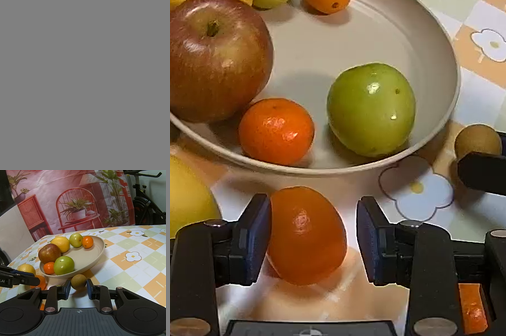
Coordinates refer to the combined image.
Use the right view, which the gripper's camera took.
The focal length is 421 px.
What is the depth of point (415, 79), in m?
0.269
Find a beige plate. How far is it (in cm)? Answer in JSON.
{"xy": [432, 42], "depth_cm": 27.8}
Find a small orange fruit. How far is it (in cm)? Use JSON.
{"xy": [305, 246], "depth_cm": 14.7}
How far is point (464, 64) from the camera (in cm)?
29.6
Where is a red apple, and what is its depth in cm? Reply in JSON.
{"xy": [211, 59], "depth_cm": 18.7}
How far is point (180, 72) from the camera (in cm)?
18.6
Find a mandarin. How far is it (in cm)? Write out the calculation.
Location: (277, 131)
Endpoints: (240, 122), (313, 139)
Size in pixels = sqrt((313 - 240)**2 + (139 - 122)**2) = 75 px
Actual size ~ 3.6 cm
Distance from the camera = focal length * actual size / size in pixels = 421 * 3.6 / 75 = 20.2 cm
